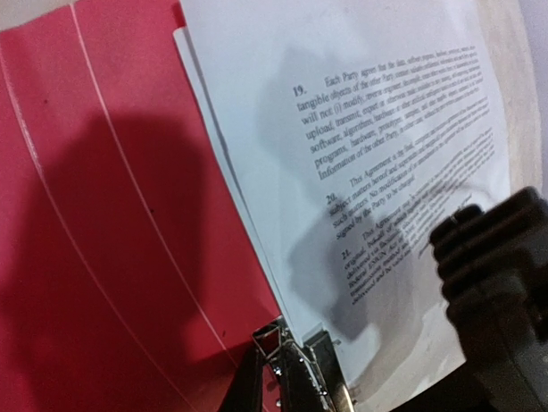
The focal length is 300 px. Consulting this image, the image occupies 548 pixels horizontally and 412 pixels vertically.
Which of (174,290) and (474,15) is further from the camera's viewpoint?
(474,15)

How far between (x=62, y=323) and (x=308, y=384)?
0.215 ft

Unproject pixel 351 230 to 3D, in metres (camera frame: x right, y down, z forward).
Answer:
(0.028, 0.009, 0.106)

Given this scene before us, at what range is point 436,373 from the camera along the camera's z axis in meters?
0.183

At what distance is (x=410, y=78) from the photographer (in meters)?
0.120

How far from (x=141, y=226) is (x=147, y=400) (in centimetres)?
5.5

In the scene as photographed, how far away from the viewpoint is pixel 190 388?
0.266 ft

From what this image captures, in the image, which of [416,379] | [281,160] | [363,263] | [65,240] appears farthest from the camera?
[416,379]

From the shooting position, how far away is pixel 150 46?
2.55 inches

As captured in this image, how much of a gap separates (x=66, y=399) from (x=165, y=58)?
99 millimetres

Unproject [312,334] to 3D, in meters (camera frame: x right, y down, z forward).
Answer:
(0.014, 0.046, 0.101)

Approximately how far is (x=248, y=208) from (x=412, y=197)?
83 mm

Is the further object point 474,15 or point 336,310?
point 474,15

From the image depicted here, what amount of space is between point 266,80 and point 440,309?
166 mm

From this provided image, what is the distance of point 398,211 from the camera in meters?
0.122

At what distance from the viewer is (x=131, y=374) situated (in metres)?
0.071

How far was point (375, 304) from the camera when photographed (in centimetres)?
12.0

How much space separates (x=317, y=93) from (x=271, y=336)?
0.262 ft

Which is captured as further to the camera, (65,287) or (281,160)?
(281,160)

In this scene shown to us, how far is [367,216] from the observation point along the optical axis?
111 mm

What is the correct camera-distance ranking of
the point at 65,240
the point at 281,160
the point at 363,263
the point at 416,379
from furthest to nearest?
the point at 416,379 > the point at 363,263 > the point at 281,160 > the point at 65,240

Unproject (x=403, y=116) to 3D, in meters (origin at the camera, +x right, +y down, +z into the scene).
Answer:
(0.056, -0.038, 0.119)

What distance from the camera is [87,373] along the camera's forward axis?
0.064 metres
